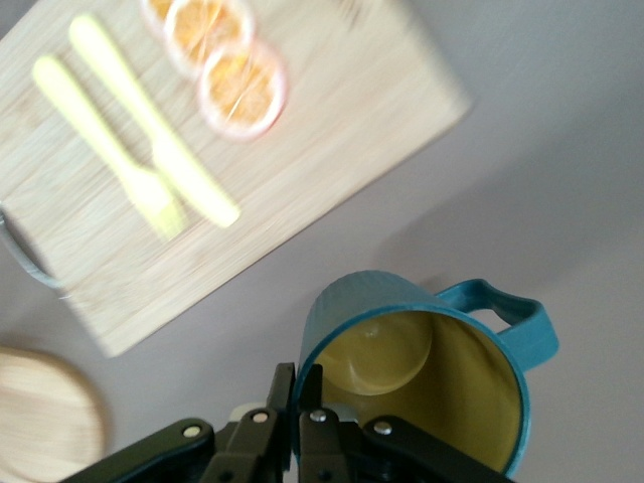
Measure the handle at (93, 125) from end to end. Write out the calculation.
True size ≈ 10.0 cm
Opposite edges: (37, 61), (131, 168)
Size in the image = √((131 − 37)² + (168 − 61)²) = 142 px
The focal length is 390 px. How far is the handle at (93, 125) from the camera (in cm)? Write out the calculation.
Depth = focal length × true size ÷ size in the image = 390 × 10.0 ÷ 142 = 27.5 cm
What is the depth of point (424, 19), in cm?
24.9
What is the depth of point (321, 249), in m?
0.29
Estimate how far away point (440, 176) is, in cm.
26.8
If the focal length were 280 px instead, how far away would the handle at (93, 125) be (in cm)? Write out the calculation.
Depth = focal length × true size ÷ size in the image = 280 × 10.0 ÷ 142 = 19.7 cm
